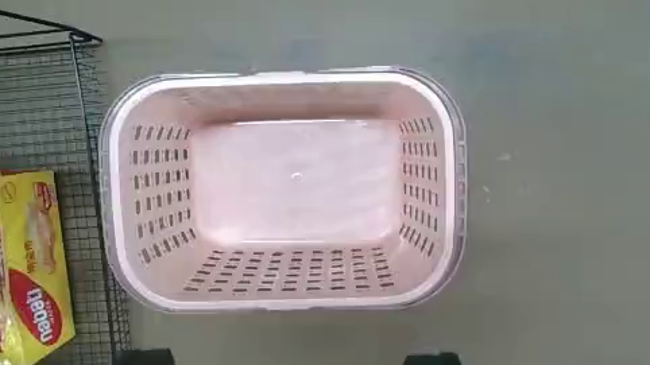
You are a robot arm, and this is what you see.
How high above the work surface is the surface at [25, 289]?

It's 7.5 cm up.

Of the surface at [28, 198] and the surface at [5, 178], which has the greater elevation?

It's the surface at [5, 178].

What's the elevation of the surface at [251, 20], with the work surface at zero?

Its height is 0.0 cm.

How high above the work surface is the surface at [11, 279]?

Its height is 9.0 cm.

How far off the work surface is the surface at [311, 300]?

Its height is 16.2 cm.

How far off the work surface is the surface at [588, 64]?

Its height is 0.0 cm.

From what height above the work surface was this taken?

The camera is at 59.5 cm.

